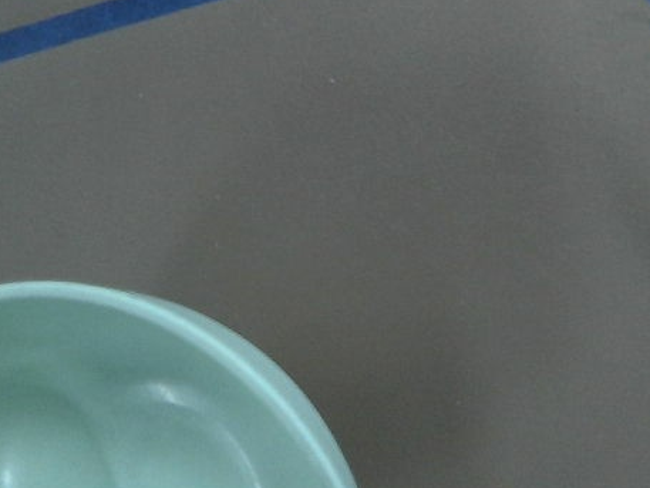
pixel <538, 224> depth from viewpoint (centimeters) = 20
pixel <438, 464> / pixel <484, 185> distance (centimeters) = 9
sensor-to-pixel <438, 464> distance (centimeters) = 20
d(pixel <526, 195>, pixel <538, 224>) (centimeters) = 1
pixel <437, 43> depth from viewpoint (centimeters) = 20
pixel <552, 142> depth (from camera) (centimeters) = 19
